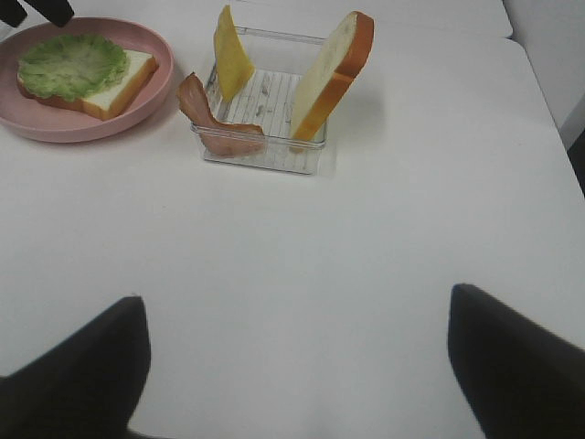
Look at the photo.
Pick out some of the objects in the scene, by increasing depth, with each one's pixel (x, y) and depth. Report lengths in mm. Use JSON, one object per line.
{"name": "bread slice", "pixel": [345, 51], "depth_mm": 413}
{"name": "brown bacon slice", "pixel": [191, 94], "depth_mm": 431}
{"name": "bread slice", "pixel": [108, 104], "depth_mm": 483}
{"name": "pink plate", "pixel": [27, 118], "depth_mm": 488}
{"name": "green lettuce leaf", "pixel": [69, 68], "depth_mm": 509}
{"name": "yellow cheese slice", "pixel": [234, 68], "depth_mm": 533}
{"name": "clear plastic basket", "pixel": [280, 60], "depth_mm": 573}

